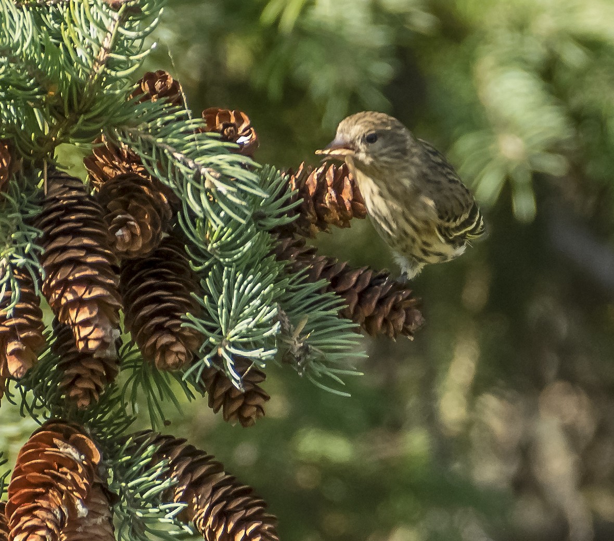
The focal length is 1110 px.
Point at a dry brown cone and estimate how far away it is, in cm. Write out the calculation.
Position in the image: (78, 264)
Endpoints: (56, 171), (99, 355)
Size in the image = √((99 - 56)² + (355 - 171)²) = 189 px
Physical size ≈ 6.8 cm
Depth = focal length · physical size / size in the image = 1110 · 6.8 / 189 = 39.9 cm
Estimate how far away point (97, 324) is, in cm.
38.9
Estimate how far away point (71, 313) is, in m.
0.392
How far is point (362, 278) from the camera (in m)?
0.458
